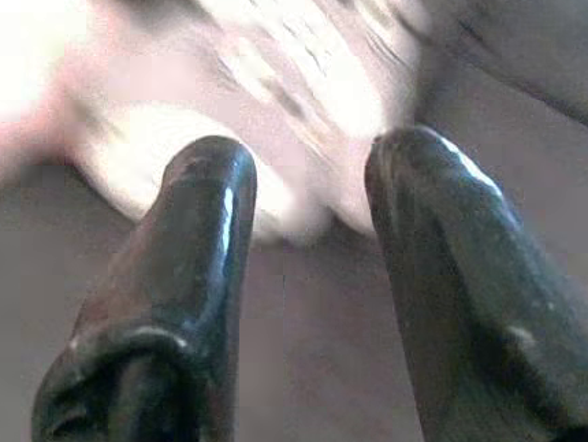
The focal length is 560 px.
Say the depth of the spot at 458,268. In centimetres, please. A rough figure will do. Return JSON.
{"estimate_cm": 6}

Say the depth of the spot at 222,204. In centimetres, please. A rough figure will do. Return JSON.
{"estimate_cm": 7}

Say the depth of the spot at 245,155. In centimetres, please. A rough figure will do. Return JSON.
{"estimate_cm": 9}

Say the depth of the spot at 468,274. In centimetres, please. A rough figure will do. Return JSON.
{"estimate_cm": 6}

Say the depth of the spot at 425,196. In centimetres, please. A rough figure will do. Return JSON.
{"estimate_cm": 7}

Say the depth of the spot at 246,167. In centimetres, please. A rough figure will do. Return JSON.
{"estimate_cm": 9}

